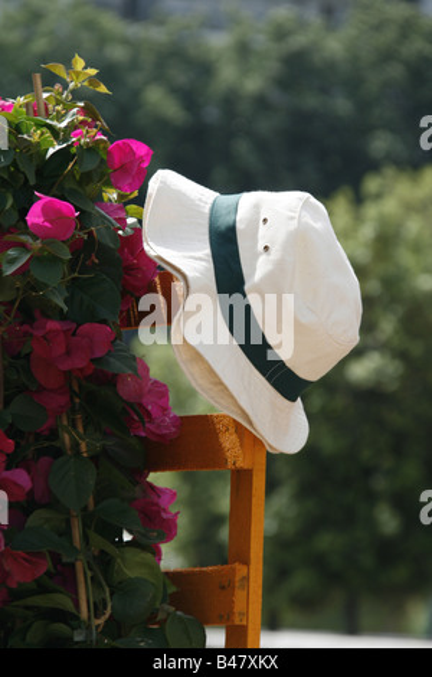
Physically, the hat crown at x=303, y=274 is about 0.18 metres in length.
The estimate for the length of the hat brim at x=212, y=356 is 0.30 metres.
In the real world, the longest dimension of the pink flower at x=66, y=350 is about 0.09 metres.
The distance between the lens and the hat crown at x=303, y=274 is 1.90 metres.
